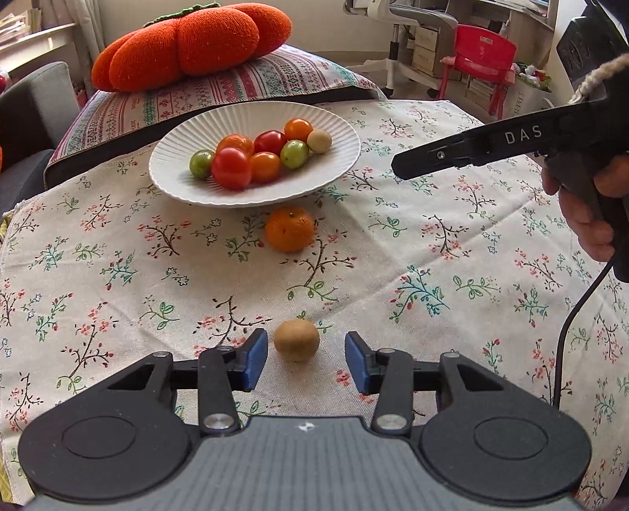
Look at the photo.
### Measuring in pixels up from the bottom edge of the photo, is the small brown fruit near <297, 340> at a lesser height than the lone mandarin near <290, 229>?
Yes

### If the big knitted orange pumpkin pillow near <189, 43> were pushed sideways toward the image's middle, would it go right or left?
Right

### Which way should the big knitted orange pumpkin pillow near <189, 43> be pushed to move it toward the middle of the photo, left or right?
Right

